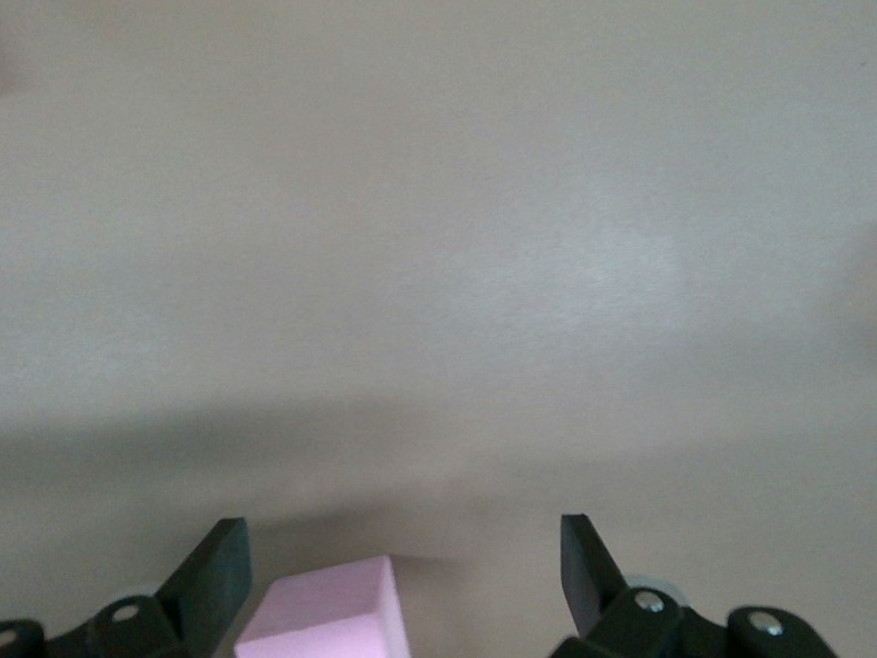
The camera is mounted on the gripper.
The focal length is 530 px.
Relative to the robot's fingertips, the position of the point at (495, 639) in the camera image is lower.
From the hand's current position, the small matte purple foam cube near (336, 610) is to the left.
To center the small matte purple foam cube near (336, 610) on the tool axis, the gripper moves 0.033 m to the left and 0.066 m down.
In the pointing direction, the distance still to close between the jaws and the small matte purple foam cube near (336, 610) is 0.054 m.
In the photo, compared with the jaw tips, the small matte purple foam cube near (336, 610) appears lower.
